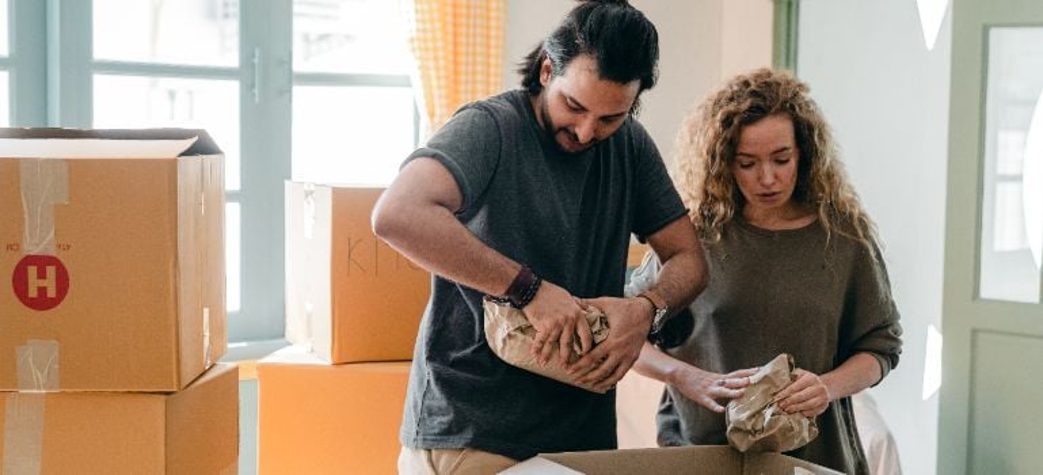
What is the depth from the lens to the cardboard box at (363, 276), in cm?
234.6
